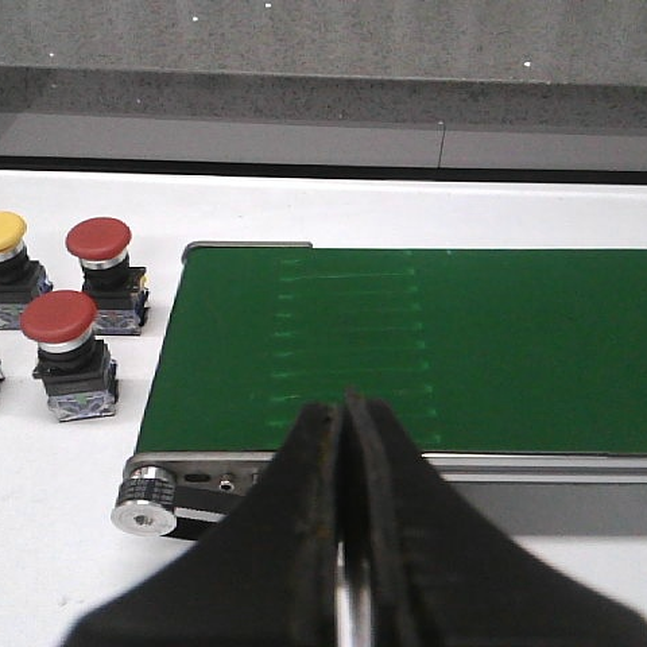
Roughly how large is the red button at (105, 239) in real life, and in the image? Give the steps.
Actual span ≈ 3.7 cm
Opposite edges: (66, 239), (130, 239)
Apparent span = 130 - 66 = 64 px
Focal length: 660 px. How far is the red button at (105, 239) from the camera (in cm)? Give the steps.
Distance = focal length · actual span / apparent span = 660 · 3.7 / 64 = 38.2 cm
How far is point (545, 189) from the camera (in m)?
0.584
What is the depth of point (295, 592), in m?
0.062
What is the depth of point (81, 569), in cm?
32.7
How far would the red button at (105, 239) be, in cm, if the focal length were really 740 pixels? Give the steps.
Distance = focal length · actual span / apparent span = 740 · 3.7 / 64 = 42.8 cm
